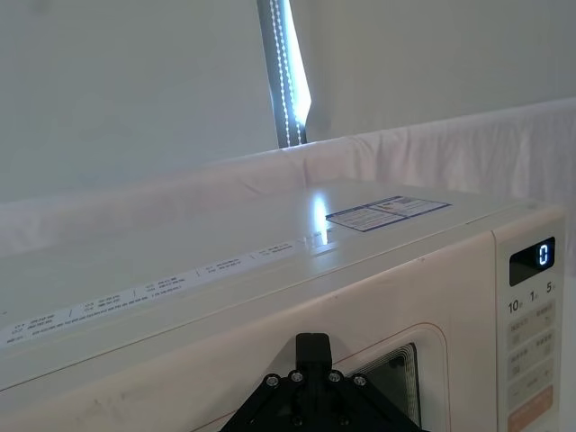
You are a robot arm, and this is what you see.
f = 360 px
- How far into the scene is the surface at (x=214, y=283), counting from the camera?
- 20.9 centimeters
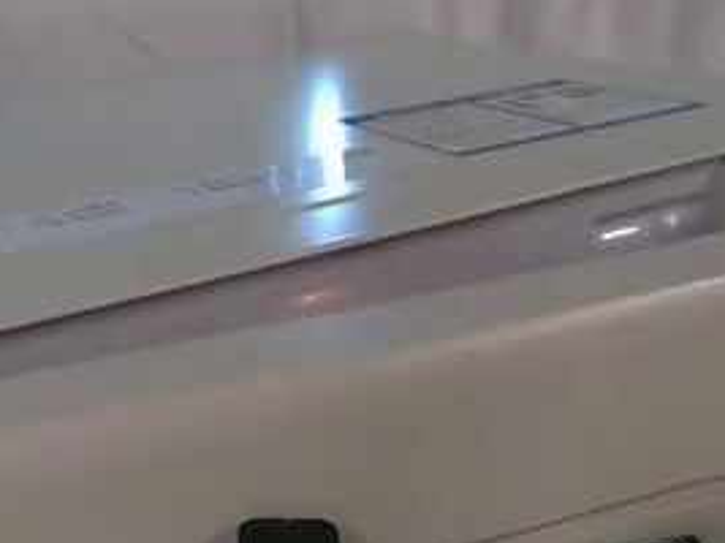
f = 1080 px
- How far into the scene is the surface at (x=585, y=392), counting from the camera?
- 19.7 centimeters
